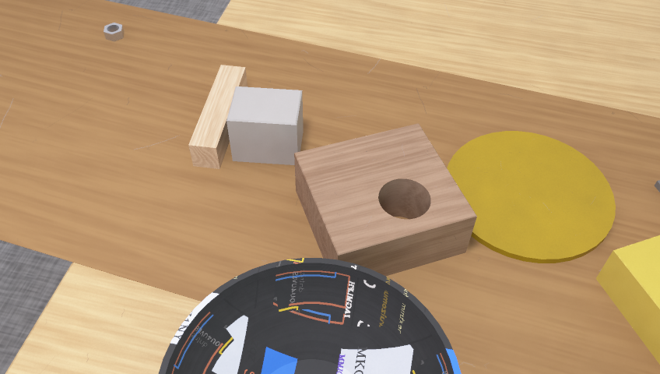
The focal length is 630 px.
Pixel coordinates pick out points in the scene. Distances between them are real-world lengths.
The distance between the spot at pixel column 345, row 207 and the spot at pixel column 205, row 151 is 10 centimeters.
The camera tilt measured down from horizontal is 49 deg.
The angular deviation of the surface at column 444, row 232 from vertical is 0 deg.
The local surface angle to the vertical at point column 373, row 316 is 41 deg.
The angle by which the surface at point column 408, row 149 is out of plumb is 90 deg.
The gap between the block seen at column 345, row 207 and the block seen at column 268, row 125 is 2 centimeters.
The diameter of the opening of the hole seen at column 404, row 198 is 3 centimeters.
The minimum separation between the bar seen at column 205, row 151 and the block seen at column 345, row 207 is 5 centimeters.
